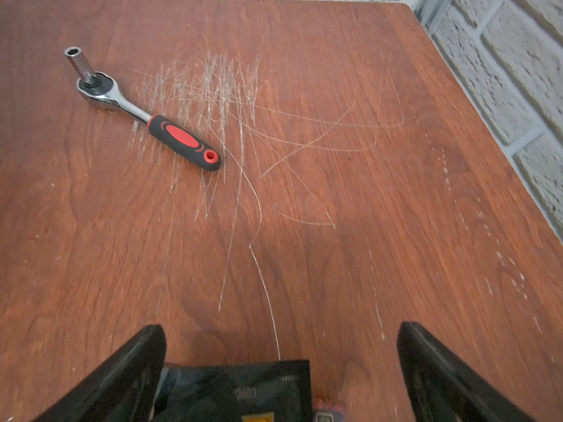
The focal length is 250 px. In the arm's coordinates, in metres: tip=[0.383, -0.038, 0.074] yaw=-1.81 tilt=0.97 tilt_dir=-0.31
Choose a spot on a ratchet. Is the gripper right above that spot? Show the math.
Ratchet: at (172, 133)
Spot straight below the gripper: (277, 342)
Offset right in the image ≈ -0.082 m
Offset up in the image ≈ 0.126 m
Image right, in the arm's axes = (cos(yaw), sin(yaw)) = (cos(-1.81), sin(-1.81)) = (-0.237, -0.972)
Image up, in the arm's axes = (-sin(yaw), cos(yaw)) = (0.972, -0.237)
Move = offset right * image right + offset up * image up = -0.082 * (-0.237, -0.972) + 0.126 * (0.972, -0.237) = (0.142, 0.050) m
New position = tip + move = (0.383, -0.038) + (0.142, 0.050) = (0.525, 0.012) m
Length of the move = sqrt(0.142^2 + 0.050^2) = 0.151 m
Lined up (within 0.02 m)? 0.151 >= 0.02, so no
